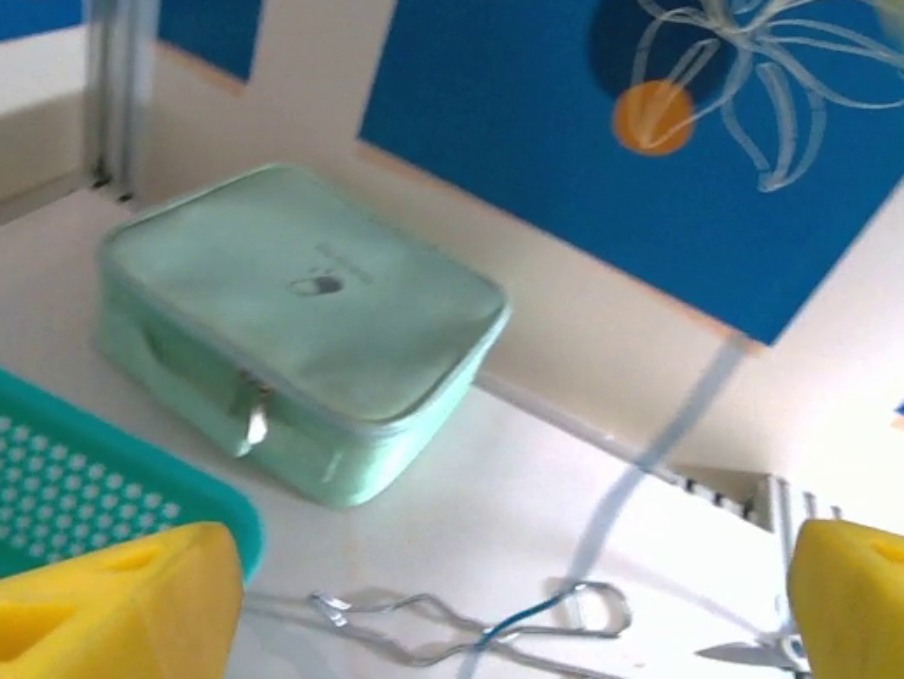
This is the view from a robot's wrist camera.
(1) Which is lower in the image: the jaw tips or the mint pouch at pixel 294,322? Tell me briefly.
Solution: In the image, the jaw tips appear lower than the mint pouch at pixel 294,322.
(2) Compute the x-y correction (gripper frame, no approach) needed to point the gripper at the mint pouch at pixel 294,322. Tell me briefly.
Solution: It's 14.6 centimeters to the left and 14.4 centimeters down.
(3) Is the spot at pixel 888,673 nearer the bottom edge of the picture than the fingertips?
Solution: Yes.
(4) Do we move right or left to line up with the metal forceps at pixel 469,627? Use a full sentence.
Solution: Relative to my fingers, the metal forceps at pixel 469,627 are on my left.
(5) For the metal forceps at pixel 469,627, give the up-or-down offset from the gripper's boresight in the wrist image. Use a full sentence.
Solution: From the hand camera's perspective, the metal forceps at pixel 469,627 are offset from the gripper centerline by 30.7 centimeters down.
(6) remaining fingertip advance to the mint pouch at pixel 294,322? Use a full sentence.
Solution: Projected onto the approach axis, the distance from the fingertips to the mint pouch at pixel 294,322 comes to 34.7 centimeters.
